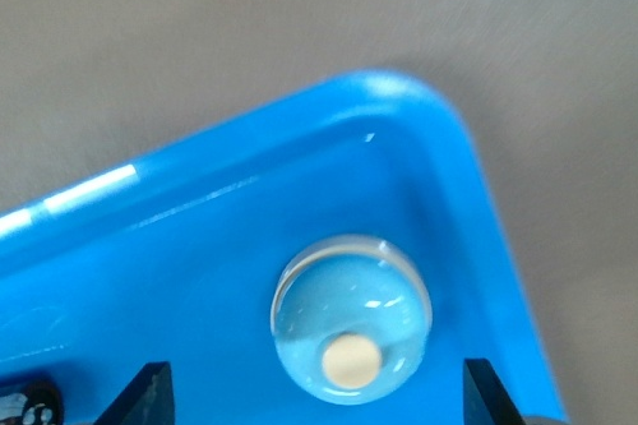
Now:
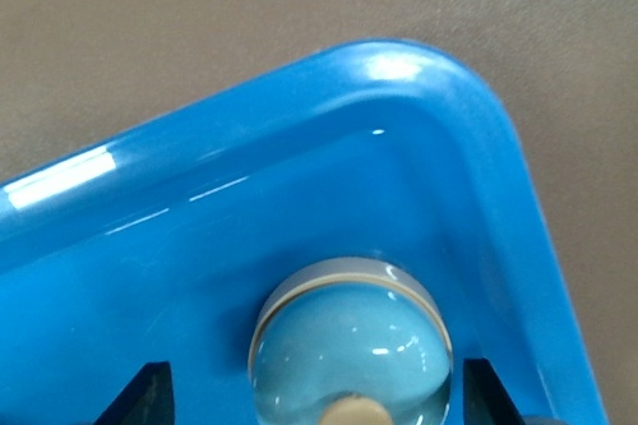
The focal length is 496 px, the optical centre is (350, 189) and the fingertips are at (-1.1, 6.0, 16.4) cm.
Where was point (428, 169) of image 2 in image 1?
[409, 167]
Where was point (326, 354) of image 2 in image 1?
[330, 305]
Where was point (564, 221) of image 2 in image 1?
[512, 208]
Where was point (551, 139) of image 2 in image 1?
[505, 145]
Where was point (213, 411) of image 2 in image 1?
[243, 355]
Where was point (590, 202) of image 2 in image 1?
[534, 193]
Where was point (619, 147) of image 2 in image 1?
[558, 151]
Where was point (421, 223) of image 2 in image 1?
[404, 209]
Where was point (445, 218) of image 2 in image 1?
[422, 205]
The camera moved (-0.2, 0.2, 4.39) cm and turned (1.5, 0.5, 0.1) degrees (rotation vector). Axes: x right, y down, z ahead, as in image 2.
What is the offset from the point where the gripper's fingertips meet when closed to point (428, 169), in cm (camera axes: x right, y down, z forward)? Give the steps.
Same point in image 1: (409, 167)
Lens distortion: small
Corrected for the turn = (409, 167) rotated by (-1.5, -0.5, -0.1) degrees = (405, 180)
Shift in x = 405 - 428 = -23 px
Pixels from centre = 405 - 350 = 55 px
Depth = (focal length * move right - pixels from centre * move ahead) / shift = (496 * (-0.2) - 55 * 4.39) / (-23) = (-99.2 - 241.45) / (-23) = -340.65 / (-23) = 14.8 cm
Right of the camera = (x - centre x) * depth / focal length = (428 - 350) * 14.8 / 496 = 2.3 cm
Down from the camera = (y - centre y) * depth / focal length = (169 - 189) * 14.8 / 496 = -0.6 cm
From the fingertips = (right, down, depth) - fingertips = (2.3, -0.6, 14.8) - (-1.1, 6.0, 16.4) = (3.4, -6.6, -1.6) cm
Between the fingers? no
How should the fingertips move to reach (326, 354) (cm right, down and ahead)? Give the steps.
Same point in image 1: (330, 305)
Lens distortion: small
Corrected for the turn = (330, 305) rotated by (-1.5, -0.5, -0.1) degrees = (326, 319)
Shift in y = 319 - 354 = -35 px
Pixels from centre = 319 - 189 = 130 px
Depth = (focal length * move down - pixels from centre * move ahead) / shift = (496 * 0.2 - 130 * 4.39) / (-35) = (99.2 - 570.7) / (-35) = -471.5 / (-35) = 13.5 cm
Right of the camera = (x - centre x) * depth / focal length = (326 - 350) * 13.5 / 496 = -0.7 cm
Down from the camera = (y - centre y) * depth / focal length = (354 - 189) * 13.5 / 496 = 4.5 cm
From the fingertips = (right, down, depth) - fingertips = (-0.7, 4.5, 13.5) - (-1.1, 6.0, 16.4) = (0.4, -1.5, -2.9) cm
Between the fingers? maybe
